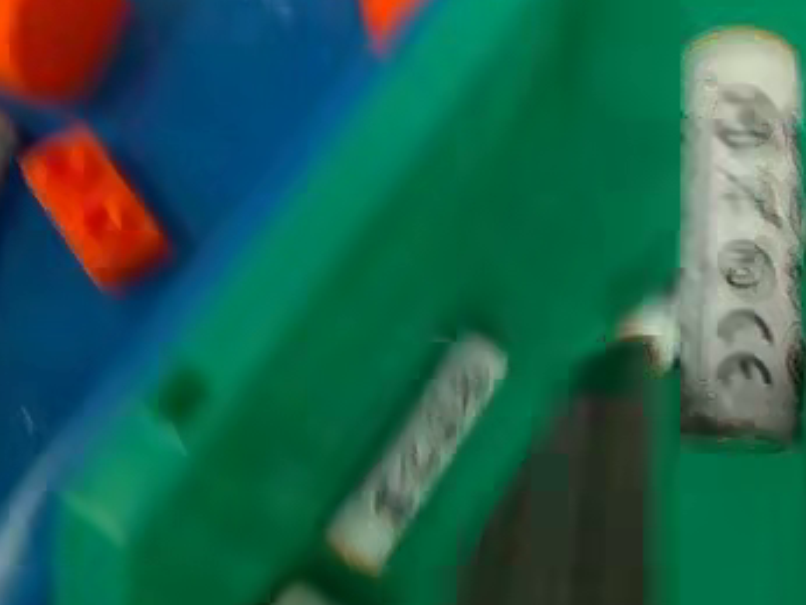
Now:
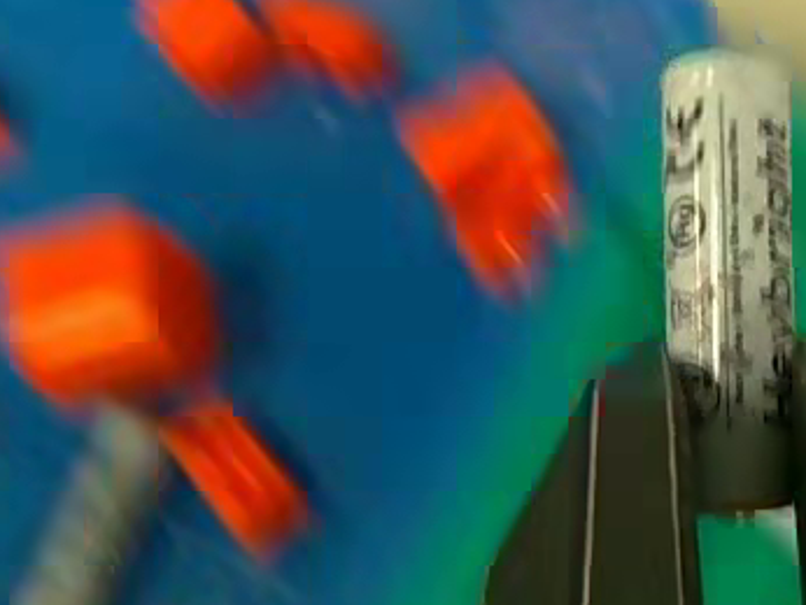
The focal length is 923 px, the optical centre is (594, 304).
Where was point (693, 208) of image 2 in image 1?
moved
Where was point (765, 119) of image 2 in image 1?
moved
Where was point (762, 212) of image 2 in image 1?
moved
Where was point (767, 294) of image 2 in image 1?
moved
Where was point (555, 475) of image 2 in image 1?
on the gripper
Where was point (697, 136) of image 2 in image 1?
moved
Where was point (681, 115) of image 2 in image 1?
moved
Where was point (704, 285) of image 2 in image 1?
moved
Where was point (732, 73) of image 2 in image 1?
moved
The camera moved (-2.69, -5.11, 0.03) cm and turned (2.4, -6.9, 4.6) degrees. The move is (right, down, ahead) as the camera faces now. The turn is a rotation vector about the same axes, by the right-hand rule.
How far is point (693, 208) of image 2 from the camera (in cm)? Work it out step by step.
Match in image 1: it moved, so can't triangulate
Depth by eye ≈ 9.6 cm
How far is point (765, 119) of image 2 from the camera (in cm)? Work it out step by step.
Match in image 1: it moved, so can't triangulate
Depth by eye ≈ 9.9 cm
